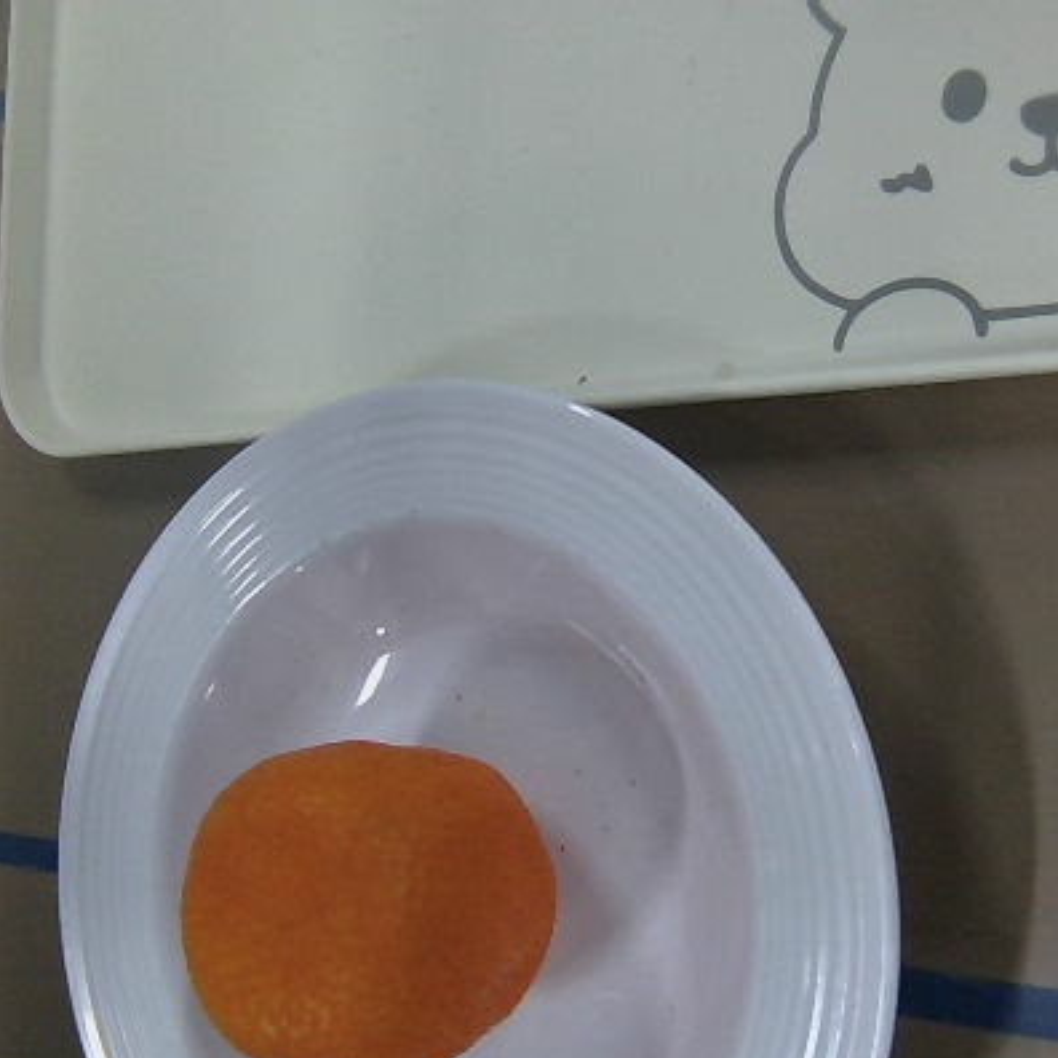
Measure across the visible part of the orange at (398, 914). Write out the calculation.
True size: about 7.5 cm
Edge pixels: (182, 895), (552, 929)
Size in pixels = sqrt((552 - 182)^2 + (929 - 895)^2) = 372 px
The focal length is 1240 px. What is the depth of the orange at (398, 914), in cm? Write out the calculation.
Distance = focal length * true size / size in pixels = 1240 * 7.5 / 372 = 25.0 cm
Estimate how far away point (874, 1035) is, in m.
0.221
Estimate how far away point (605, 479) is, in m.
0.251
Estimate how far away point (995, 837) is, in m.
0.244
